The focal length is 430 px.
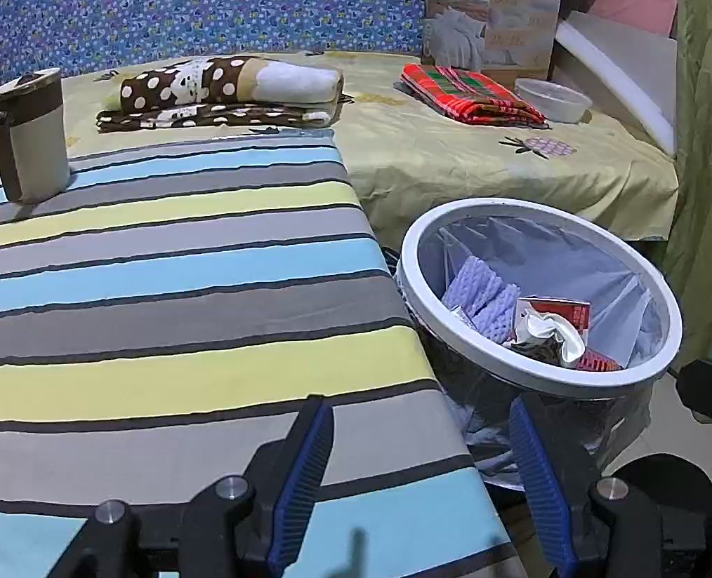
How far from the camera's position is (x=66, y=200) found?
0.389 m

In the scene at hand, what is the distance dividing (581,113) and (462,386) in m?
1.115

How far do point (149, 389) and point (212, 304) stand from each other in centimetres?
7.7

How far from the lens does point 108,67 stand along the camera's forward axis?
119.0 cm

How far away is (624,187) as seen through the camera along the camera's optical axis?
0.763m

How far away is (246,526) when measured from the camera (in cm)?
7.2

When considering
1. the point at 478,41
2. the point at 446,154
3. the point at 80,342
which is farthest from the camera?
the point at 478,41

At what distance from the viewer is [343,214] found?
378 mm

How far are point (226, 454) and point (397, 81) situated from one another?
1.211 meters

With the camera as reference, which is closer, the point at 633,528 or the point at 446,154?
the point at 633,528

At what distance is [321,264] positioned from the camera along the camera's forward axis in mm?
319

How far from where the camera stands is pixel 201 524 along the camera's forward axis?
2.70 inches

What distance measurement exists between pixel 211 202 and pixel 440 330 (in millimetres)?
248

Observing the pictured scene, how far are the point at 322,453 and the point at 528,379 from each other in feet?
0.566

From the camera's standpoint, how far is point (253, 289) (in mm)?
294

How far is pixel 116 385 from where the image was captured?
8.65 inches

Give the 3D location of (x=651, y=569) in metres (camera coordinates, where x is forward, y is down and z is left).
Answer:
(0.046, 0.046, -0.045)

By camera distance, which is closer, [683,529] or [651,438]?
[683,529]

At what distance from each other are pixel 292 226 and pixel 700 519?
1.119 ft

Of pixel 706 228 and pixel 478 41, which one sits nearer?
pixel 706 228

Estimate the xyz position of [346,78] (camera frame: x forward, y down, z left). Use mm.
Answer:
(1156, -611, 44)

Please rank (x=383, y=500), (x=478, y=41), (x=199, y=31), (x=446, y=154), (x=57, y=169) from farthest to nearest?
(x=199, y=31), (x=478, y=41), (x=446, y=154), (x=57, y=169), (x=383, y=500)

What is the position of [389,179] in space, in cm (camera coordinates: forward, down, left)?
(66.9, -17.2, -5.0)
